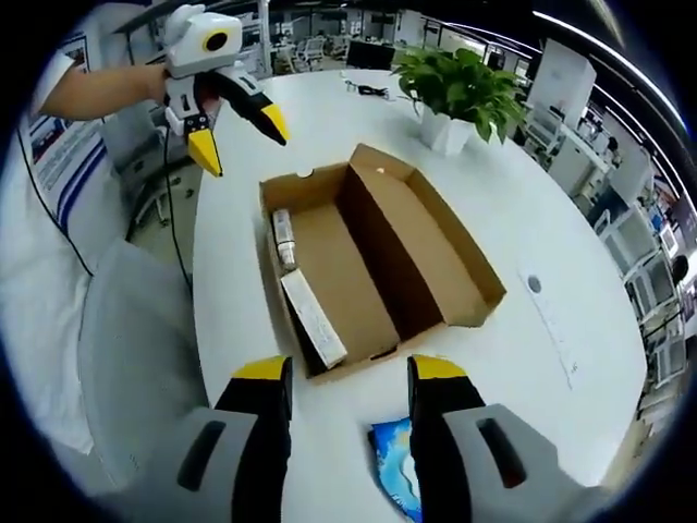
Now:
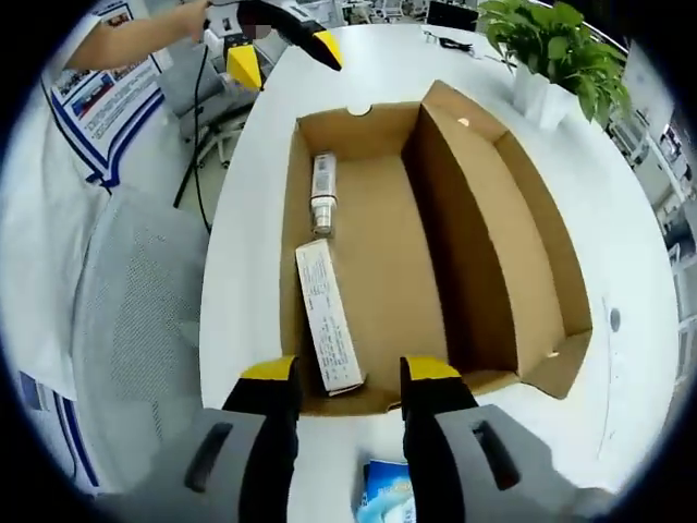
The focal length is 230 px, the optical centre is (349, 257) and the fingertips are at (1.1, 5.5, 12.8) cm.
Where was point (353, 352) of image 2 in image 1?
[336, 334]
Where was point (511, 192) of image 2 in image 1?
[421, 213]
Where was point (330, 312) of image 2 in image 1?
[314, 313]
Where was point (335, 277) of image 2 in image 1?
[312, 291]
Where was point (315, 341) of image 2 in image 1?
[309, 333]
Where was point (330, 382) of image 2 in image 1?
[327, 359]
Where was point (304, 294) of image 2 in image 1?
[294, 306]
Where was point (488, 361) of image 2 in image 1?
[424, 323]
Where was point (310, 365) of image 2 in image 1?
[306, 354]
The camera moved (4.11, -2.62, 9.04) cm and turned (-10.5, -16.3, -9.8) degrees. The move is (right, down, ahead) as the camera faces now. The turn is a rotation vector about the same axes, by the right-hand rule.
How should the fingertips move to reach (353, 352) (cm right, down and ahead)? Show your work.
Match in image 1: (336, 334)
Lens distortion: small
With the camera's turn undone = (336, 334) rotated by (10.5, 16.3, 9.8) degrees = (392, 293)
Disparity in y = 293 - 352 = -59 px
Pixels from centre = 293 - 257 = 36 px
Depth = (focal length * move down - pixels from centre * move ahead) / disparity = (230 * (-2.62) - 36 * 9.04) / (-59) = (-602.6 - 325.44) / (-59) = -928.04 / (-59) = 15.7 cm
Right of the camera: about 0.3 cm
Down from the camera: about 6.9 cm
From the fingertips = (right, down, depth) - fingertips = (0.3, 6.9, 15.7) - (1.1, 5.5, 12.8) = (-0.8, 1.4, 2.9) cm
If I closed now, would that point be between the fingertips? no
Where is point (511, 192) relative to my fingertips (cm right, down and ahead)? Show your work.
Match in image 1: (421, 213)
Lens distortion: too large to triangulate
Depth by eye: about 21.9 cm
Right of the camera: about 19.5 cm
Down from the camera: about -7.8 cm
From the fingertips = (right, down, depth) - fingertips = (19.5, -7.8, 21.9) - (1.1, 5.5, 12.8) = (18.4, -13.3, 9.1) cm
If I closed now, would that point be between the fingertips? no
